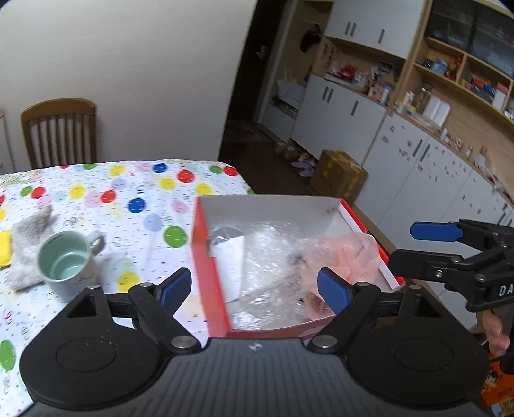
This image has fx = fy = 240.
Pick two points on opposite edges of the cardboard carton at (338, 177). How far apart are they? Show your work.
Real size ≈ 41.3 cm
Endpoints: (315, 167), (362, 187)
Size in pixels = sqrt((362 - 315)^2 + (187 - 167)^2) = 51 px
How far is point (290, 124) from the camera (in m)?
2.522
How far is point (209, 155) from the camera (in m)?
1.393
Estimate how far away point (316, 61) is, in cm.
200.9
